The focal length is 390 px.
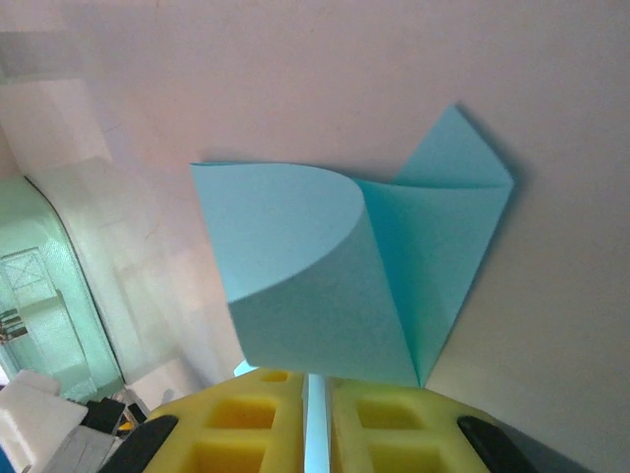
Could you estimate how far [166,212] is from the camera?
0.145 m

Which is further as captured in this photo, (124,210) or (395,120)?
(124,210)

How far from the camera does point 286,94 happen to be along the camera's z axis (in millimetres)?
73

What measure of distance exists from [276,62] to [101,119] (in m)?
0.126

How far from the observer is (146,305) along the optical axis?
0.756 ft

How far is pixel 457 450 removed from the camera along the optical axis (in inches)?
2.20

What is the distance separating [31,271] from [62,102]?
22.2 centimetres

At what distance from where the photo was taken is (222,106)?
91 millimetres

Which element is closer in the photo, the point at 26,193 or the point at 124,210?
the point at 124,210

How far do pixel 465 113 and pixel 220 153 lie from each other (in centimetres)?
6.6

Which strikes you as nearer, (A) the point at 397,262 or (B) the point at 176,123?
(A) the point at 397,262

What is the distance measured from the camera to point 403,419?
7.2cm

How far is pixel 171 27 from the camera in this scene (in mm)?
95

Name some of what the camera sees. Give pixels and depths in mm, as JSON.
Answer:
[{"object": "paper", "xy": [326, 266], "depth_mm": 65}]

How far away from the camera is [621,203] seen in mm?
40

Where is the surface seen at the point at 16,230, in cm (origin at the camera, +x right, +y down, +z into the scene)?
(-27.6, -0.6, 35.6)

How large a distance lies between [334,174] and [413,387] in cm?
4.3

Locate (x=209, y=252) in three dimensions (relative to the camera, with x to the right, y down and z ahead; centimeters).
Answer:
(-3.4, 0.5, 12.8)
